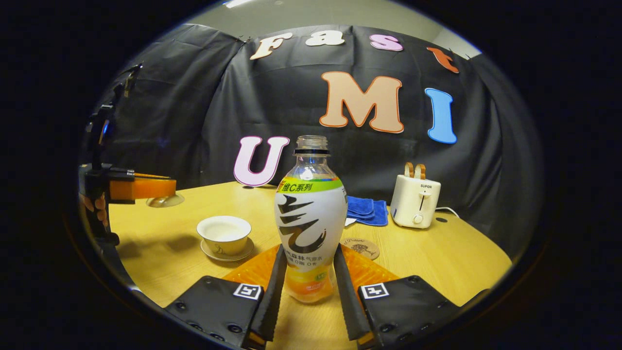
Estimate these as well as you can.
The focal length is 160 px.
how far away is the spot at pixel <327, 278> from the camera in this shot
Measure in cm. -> Its depth is about 12.0 centimeters.
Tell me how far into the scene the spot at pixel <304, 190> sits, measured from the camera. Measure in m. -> Somewhere near 0.097 meters.
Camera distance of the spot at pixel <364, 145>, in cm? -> The spot at pixel <364, 145> sits about 62.9 centimeters away.
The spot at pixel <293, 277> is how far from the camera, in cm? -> Roughly 11.5 centimeters.
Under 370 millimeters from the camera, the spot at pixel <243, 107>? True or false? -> false
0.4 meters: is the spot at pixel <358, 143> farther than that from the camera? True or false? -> true
